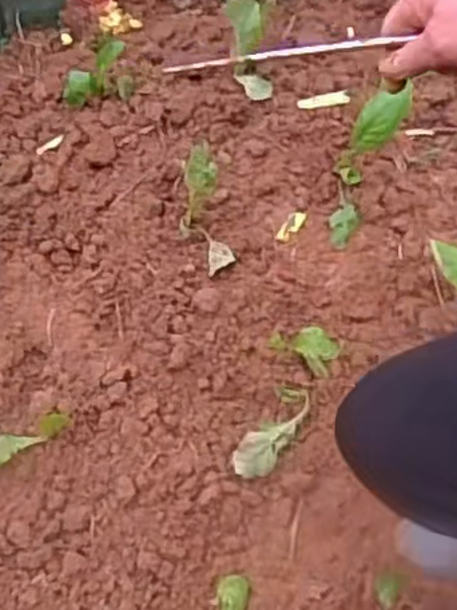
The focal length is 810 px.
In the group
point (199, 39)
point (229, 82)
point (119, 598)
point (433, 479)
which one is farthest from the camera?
point (199, 39)

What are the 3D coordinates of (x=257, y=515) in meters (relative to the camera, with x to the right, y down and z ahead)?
(0.035, 0.270, 1.070)

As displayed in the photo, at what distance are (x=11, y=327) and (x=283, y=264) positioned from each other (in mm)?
416

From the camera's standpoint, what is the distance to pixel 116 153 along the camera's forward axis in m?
1.326

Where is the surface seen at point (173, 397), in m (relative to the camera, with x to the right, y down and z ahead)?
(-0.077, 0.125, 1.112)

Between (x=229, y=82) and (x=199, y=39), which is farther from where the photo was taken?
(x=199, y=39)

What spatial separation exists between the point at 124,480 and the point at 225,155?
1.868 ft

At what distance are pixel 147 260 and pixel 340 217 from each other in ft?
1.027

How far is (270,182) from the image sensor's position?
132.2 cm

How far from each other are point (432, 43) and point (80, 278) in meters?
0.825

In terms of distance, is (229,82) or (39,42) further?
(39,42)

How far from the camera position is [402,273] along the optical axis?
49.04 inches

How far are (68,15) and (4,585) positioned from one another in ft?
4.014

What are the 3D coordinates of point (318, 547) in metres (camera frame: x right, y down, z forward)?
(0.112, 0.306, 1.061)

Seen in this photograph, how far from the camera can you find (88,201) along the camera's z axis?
1271 mm

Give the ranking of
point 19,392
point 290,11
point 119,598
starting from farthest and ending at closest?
point 290,11, point 19,392, point 119,598

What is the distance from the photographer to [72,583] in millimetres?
1005

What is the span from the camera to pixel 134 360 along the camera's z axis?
3.686 feet

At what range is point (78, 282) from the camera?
3.981 feet

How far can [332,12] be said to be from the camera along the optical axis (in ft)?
5.652

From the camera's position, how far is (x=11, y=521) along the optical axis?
3.373 ft

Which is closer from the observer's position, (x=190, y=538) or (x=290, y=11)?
(x=190, y=538)

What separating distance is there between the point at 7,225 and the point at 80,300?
0.170 m
